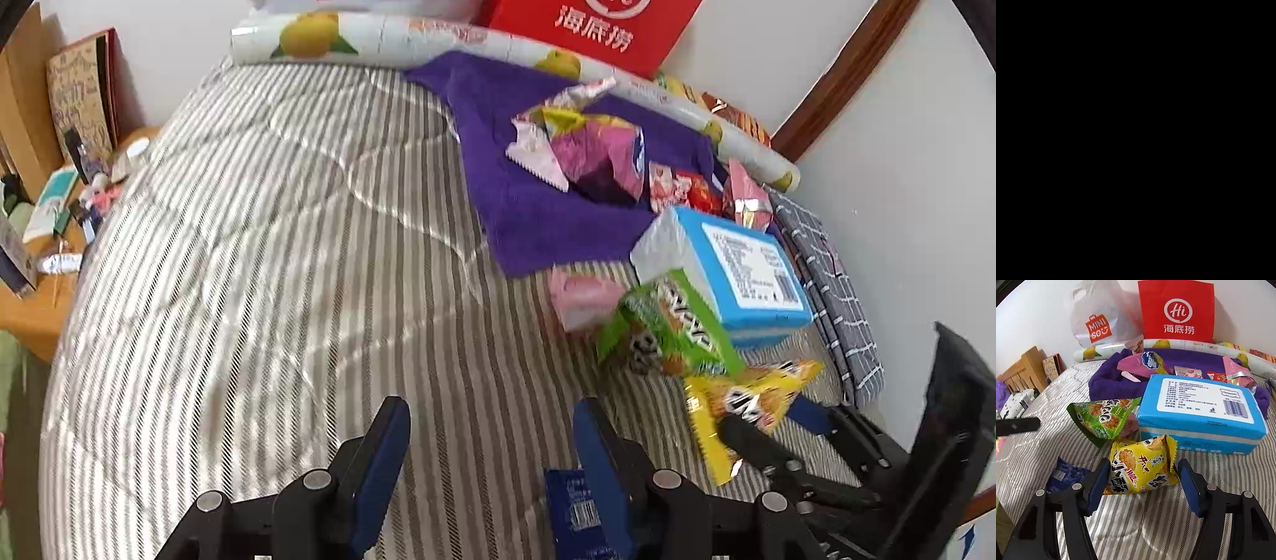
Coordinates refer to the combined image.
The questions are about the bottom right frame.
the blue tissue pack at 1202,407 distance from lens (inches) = 5.0
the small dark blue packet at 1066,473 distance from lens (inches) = 5.5
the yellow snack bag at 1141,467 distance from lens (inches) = 4.0
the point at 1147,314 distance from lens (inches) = 12.5
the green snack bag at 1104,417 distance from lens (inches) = 5.4
